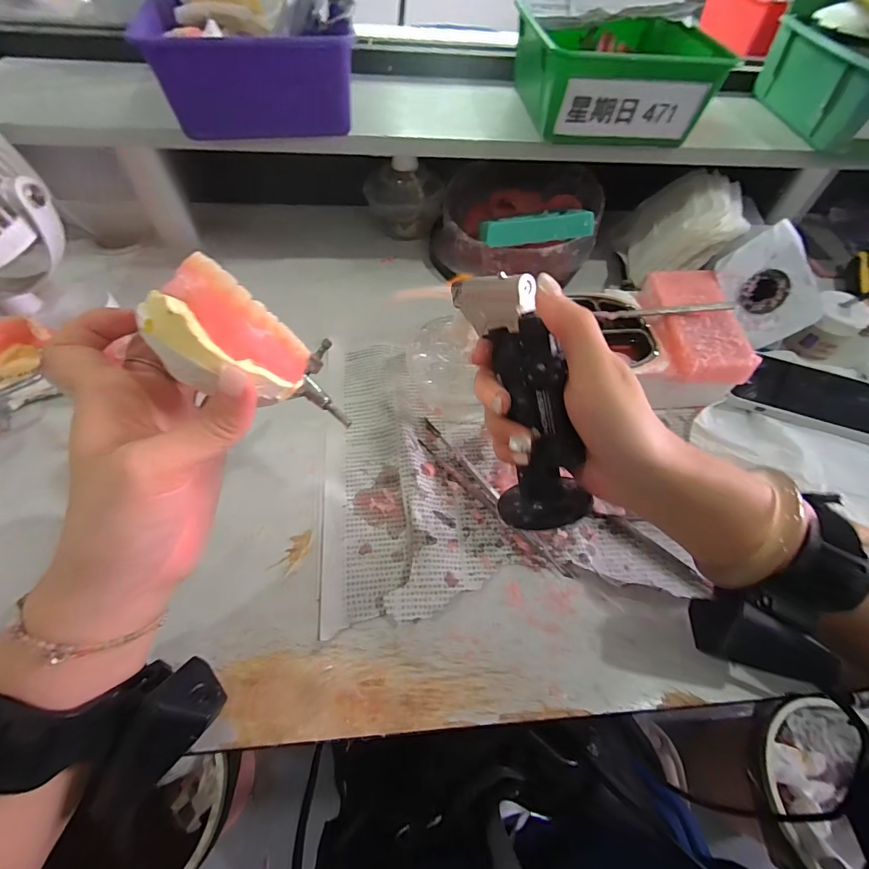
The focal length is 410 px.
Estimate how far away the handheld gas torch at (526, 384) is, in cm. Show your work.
Edges: (498, 275), (553, 529)
Actual size ≈ 15.7 cm
Apparent size = √((553 − 498)² + (529 − 275)²) = 260 px
Distance = focal length × actual size ÷ apparent size = 410 × 15.7 ÷ 260 = 24.8 cm
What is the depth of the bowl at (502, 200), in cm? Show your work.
Edges: (434, 223), (600, 222)
Actual size ≈ 19.5 cm
Apparent size = √((600 − 434)² + (223 − 222)²) = 166 px
Distance = focal length × actual size ÷ apparent size = 410 × 19.5 ÷ 166 = 48.2 cm
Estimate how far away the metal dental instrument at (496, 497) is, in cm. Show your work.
Edges: (424, 421), (565, 576)
Actual size ≈ 16.5 cm
Apparent size = √((565 − 424)² + (576 − 421)²) = 210 px
Distance = focal length × actual size ÷ apparent size = 410 × 16.5 ÷ 210 = 32.2 cm
